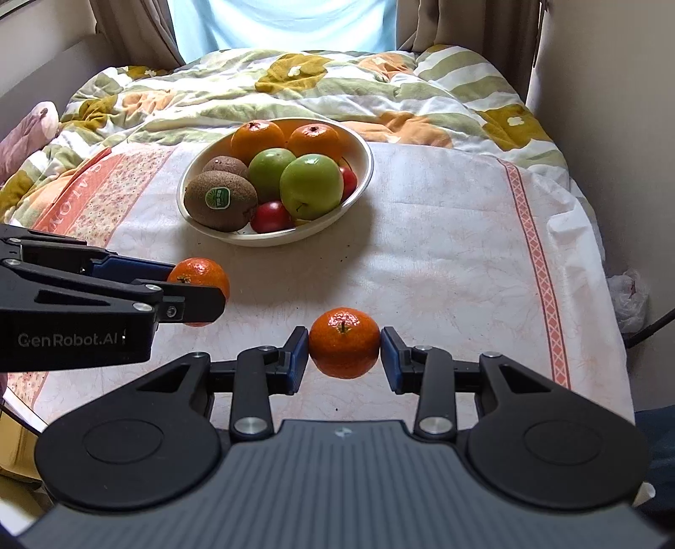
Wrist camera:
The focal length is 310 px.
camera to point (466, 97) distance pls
It's about 85.2 centimetres away.
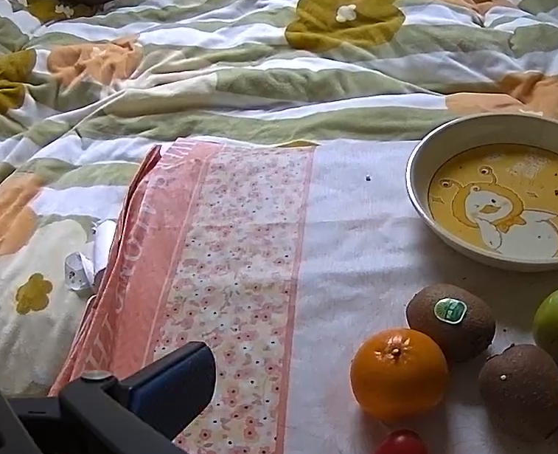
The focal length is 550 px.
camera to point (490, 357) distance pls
It's about 32.9 centimetres away.
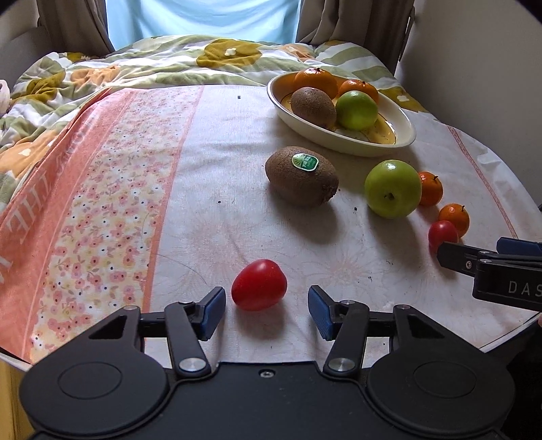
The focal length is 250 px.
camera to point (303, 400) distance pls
It's about 4.9 centimetres away.
